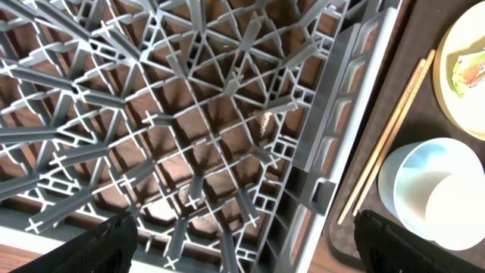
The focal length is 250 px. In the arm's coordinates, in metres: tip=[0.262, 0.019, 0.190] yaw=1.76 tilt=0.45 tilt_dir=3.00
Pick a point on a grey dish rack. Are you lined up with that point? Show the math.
Grey dish rack: at (314, 152)
Spot straight below the gripper: (216, 159)
Offset right in the image ≈ 0.098 m
Offset up in the image ≈ 0.015 m
Image right, in the arm's axes = (cos(yaw), sin(yaw)) = (cos(1.76), sin(1.76)) = (-0.188, 0.982)
Image up, in the arm's axes = (-sin(yaw), cos(yaw)) = (-0.982, -0.188)
Move = offset right · image right + offset up · image up = 0.098 · (-0.188, 0.982) + 0.015 · (-0.982, -0.188) = (-0.033, 0.093) m
Goal = tip + move = (0.262, 0.019) + (-0.033, 0.093) = (0.229, 0.112) m
Distance to move = √((-0.033)² + 0.093²) = 0.099 m
Lined up (within 0.02 m)? 0.099 ≥ 0.02, so no
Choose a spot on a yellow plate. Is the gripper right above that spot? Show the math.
Yellow plate: at (464, 39)
Spot straight below the gripper: (216, 159)
Offset right in the image ≈ 0.318 m
Offset up in the image ≈ 0.159 m
Image right, in the arm's axes = (cos(yaw), sin(yaw)) = (cos(1.76), sin(1.76)) = (-0.188, 0.982)
Image up, in the arm's axes = (-sin(yaw), cos(yaw)) = (-0.982, -0.188)
Move = offset right · image right + offset up · image up = 0.318 · (-0.188, 0.982) + 0.159 · (-0.982, -0.188) = (-0.216, 0.282) m
Goal = tip + move = (0.262, 0.019) + (-0.216, 0.282) = (0.046, 0.301) m
Distance to move = √((-0.216)² + 0.282²) = 0.355 m
Lined up (within 0.02 m)? 0.355 ≥ 0.02, so no
